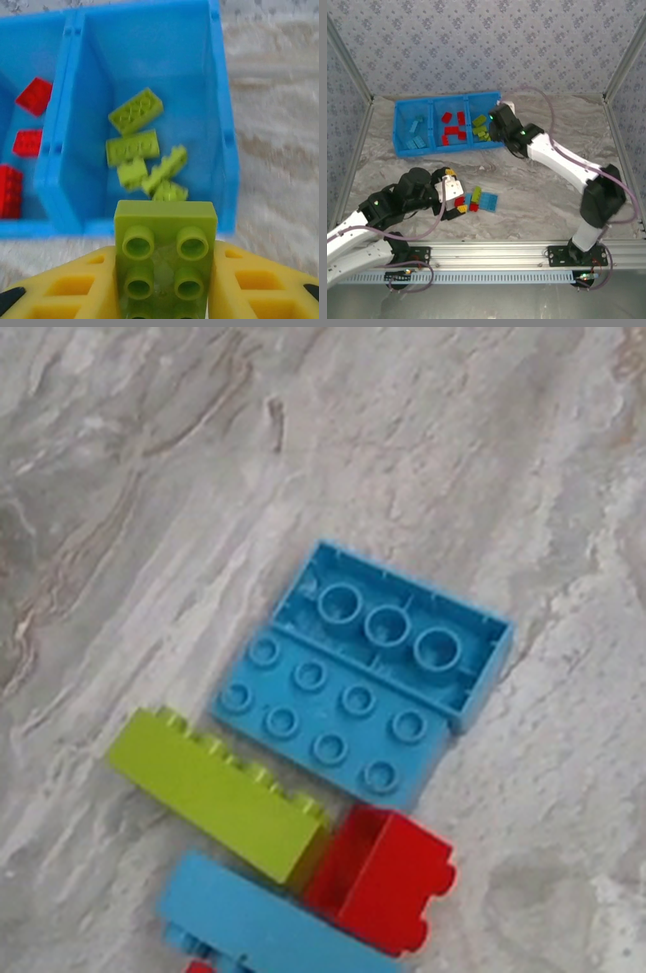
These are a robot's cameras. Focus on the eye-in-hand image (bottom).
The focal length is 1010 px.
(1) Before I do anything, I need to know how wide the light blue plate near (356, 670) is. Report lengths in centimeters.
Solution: 6.4 cm
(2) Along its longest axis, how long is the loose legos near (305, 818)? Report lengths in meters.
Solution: 0.065 m
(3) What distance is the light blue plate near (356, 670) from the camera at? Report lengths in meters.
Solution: 0.291 m
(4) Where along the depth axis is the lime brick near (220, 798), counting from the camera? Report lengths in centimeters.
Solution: 27.5 cm
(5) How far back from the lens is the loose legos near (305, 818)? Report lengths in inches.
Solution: 10.5 in
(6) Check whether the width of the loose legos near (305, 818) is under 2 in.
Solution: Yep
